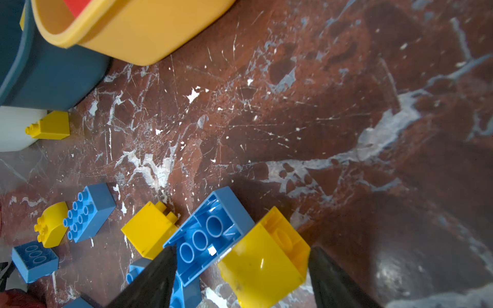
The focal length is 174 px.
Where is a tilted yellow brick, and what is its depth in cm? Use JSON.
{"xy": [264, 264], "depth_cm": 8.6}
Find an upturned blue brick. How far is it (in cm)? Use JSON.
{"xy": [205, 234], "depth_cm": 11.6}
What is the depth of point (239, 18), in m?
0.126
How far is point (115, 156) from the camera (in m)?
0.196
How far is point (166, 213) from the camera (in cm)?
16.2
